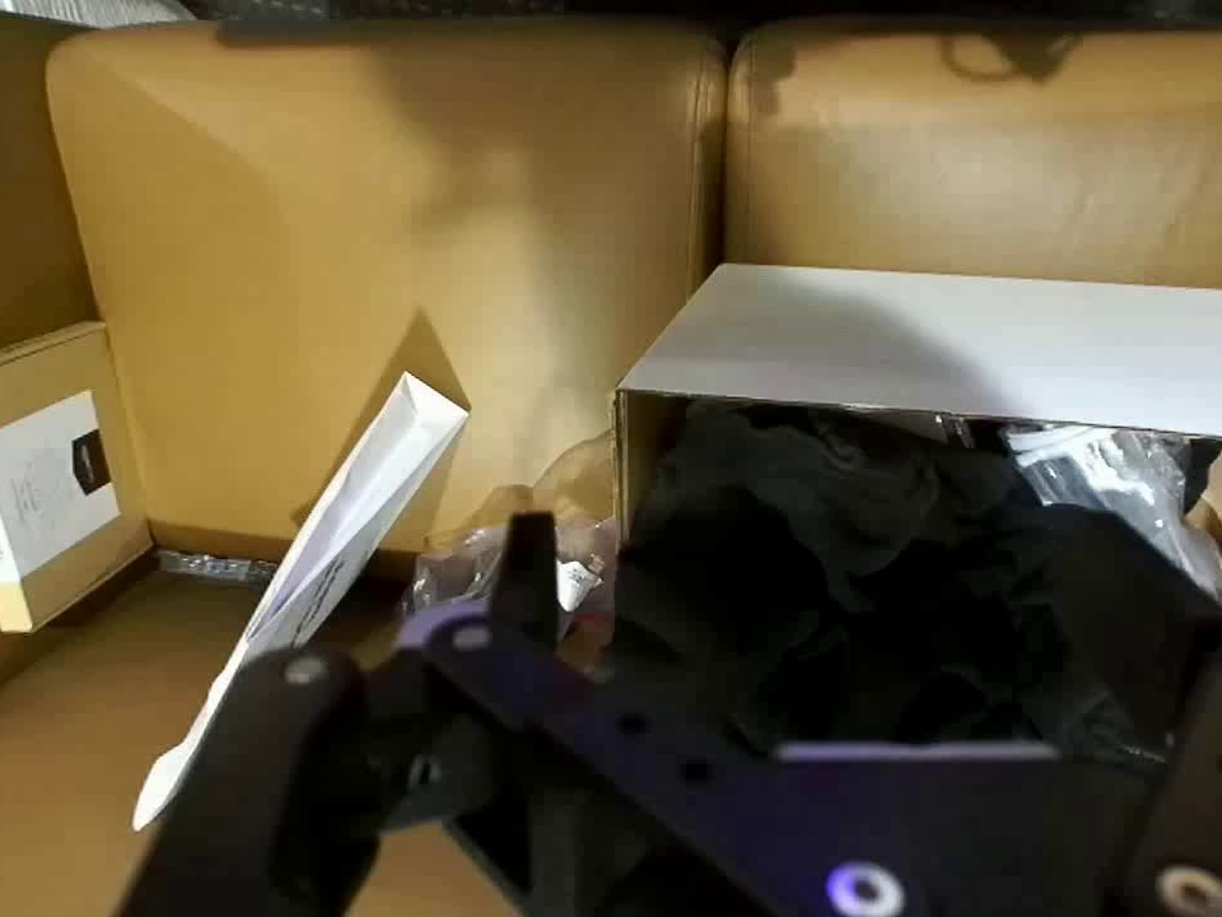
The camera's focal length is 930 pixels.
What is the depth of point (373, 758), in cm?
11.1
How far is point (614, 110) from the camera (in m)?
0.704
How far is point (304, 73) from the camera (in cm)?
73.8
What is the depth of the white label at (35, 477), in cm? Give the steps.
Physical size ~ 12.3 cm
Edges: (17, 420), (60, 553)
Apparent size = sqrt((60 - 17)**2 + (553 - 420)**2) = 140 px
Depth = focal length * physical size / apparent size = 930 * 12.3 / 140 = 81.7 cm
